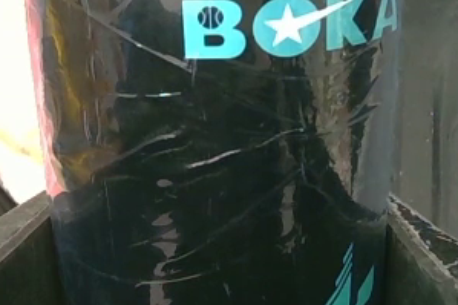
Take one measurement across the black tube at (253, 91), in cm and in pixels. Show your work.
True size ≈ 5.5 cm
Edges: (39, 91), (395, 91)
Size in the image = 395 - 39 = 356 px
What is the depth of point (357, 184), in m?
0.093
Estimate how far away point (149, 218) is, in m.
0.085
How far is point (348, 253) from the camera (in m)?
0.095
